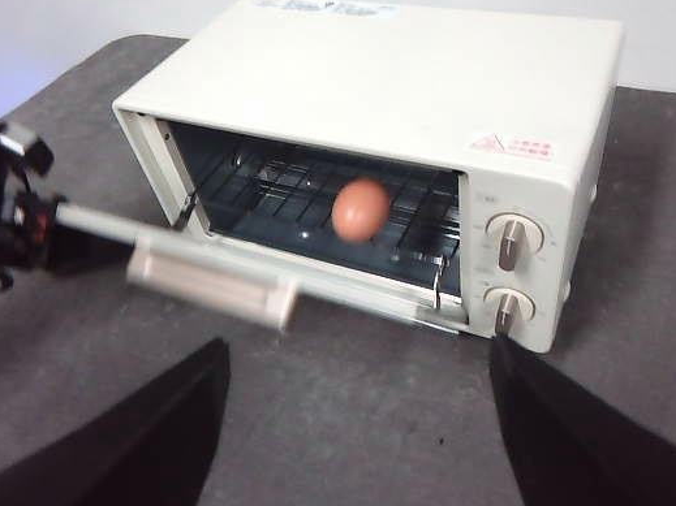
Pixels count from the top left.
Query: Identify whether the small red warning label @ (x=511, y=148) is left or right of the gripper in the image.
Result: right
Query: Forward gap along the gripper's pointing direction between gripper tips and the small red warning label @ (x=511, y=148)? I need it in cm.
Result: 25.1
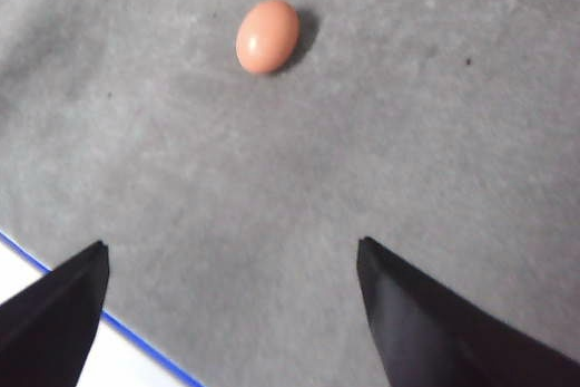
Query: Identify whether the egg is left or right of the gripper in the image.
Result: right
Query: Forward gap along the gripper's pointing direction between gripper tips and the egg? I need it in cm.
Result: 25.8
